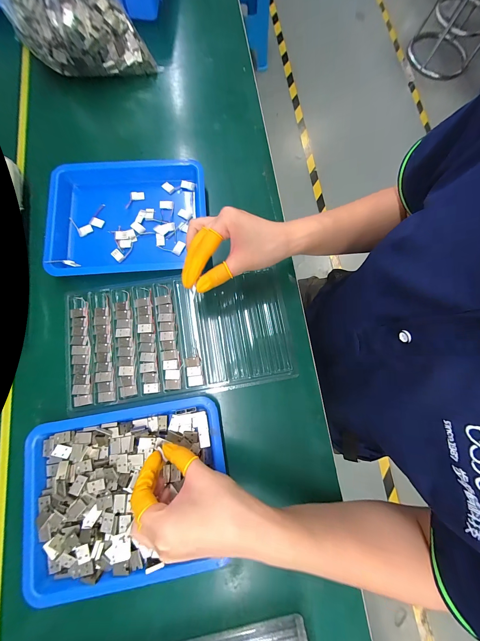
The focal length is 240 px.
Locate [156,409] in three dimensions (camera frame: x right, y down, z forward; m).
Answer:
(-0.099, 0.105, 0.283)

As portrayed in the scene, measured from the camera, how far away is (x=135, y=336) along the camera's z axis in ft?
1.040

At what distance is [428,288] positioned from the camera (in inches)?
7.16

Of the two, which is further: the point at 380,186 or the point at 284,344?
the point at 380,186

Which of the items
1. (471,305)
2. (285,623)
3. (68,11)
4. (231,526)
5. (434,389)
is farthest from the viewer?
(68,11)

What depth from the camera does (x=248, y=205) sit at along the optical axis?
0.386 metres

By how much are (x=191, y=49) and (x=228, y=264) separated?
18.76 inches

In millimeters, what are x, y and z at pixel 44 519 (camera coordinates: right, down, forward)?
(-205, 209, 251)

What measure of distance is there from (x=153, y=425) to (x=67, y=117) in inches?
23.25

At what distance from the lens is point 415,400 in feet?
0.614

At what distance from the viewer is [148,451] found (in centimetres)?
28.2

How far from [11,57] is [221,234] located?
706 mm

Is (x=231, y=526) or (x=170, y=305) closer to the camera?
(x=231, y=526)

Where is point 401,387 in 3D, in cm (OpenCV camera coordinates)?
(13.4, 5.5, 19.8)

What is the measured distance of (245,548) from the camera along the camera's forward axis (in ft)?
0.654

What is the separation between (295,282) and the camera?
34.8 cm

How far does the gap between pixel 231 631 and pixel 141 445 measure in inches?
8.62

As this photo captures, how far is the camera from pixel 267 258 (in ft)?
0.842

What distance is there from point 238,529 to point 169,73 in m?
0.666

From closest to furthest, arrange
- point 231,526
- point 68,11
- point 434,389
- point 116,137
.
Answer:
point 434,389, point 231,526, point 68,11, point 116,137

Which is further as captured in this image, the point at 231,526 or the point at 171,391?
the point at 171,391

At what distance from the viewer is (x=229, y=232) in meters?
0.242

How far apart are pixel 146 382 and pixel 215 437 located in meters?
0.109
